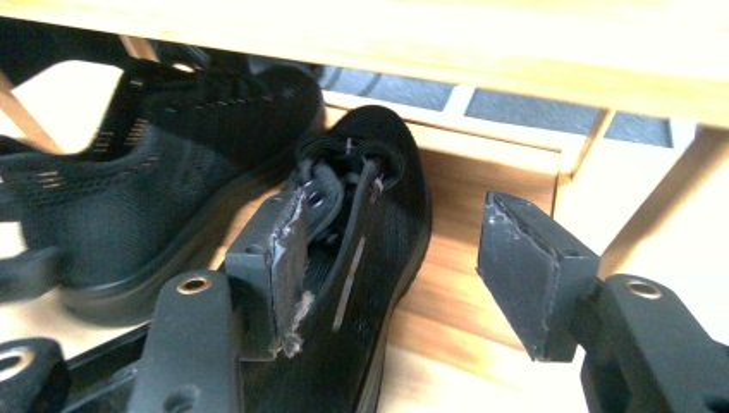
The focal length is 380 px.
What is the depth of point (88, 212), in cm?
19.9
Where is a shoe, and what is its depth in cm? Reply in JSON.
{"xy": [129, 203], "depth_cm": 20.9}
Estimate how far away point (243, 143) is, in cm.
27.3
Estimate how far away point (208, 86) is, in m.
0.25
